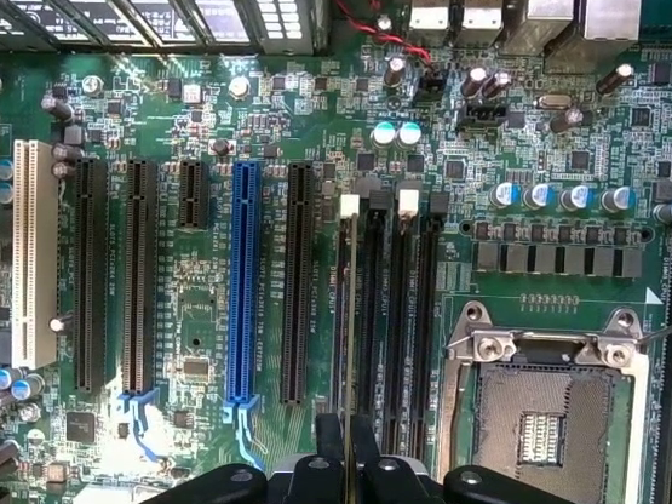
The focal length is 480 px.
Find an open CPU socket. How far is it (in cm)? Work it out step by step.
Position in the image: (550, 423)
Edges: (444, 404), (646, 416)
Span in the image = √((646 − 444)² + (416 − 404)²) = 202 px
Actual span ≈ 7.6 cm
Distance from the camera = focal length × actual span / span in the image = 480 × 7.6 / 202 = 18.1 cm
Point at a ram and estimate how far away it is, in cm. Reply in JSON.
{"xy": [348, 338], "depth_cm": 18.0}
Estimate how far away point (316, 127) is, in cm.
18.2
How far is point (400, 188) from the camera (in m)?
0.178
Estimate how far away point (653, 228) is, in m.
0.175
